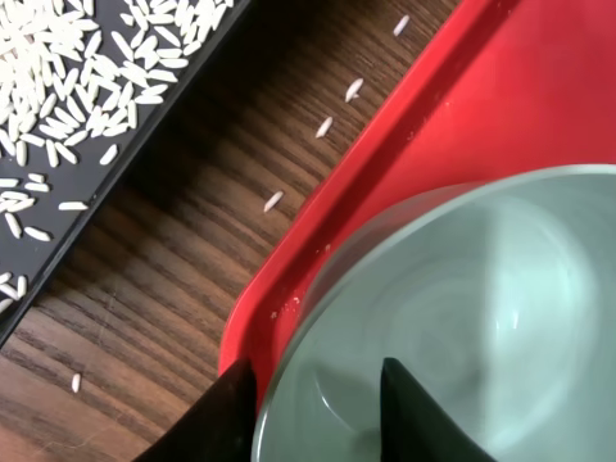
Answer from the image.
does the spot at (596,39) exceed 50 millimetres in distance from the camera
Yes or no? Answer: Yes.
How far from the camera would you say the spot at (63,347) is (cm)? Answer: Approx. 12.1 centimetres.
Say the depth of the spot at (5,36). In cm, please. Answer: Approx. 9.5 centimetres.
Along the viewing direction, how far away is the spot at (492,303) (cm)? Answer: Approx. 12.0 centimetres.
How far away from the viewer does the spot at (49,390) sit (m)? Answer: Approx. 0.125 metres.
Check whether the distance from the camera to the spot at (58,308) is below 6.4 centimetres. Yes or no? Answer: No.
